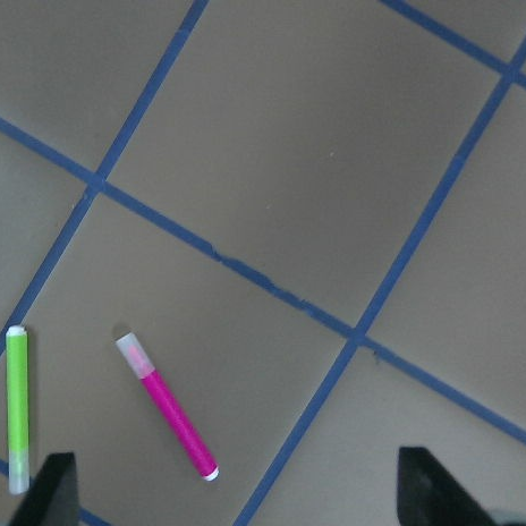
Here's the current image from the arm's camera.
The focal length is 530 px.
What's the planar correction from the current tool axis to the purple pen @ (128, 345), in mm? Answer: left by 65 mm and down by 28 mm
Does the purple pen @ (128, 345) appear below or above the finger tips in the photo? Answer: above
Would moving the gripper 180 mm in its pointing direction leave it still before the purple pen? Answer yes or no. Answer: yes
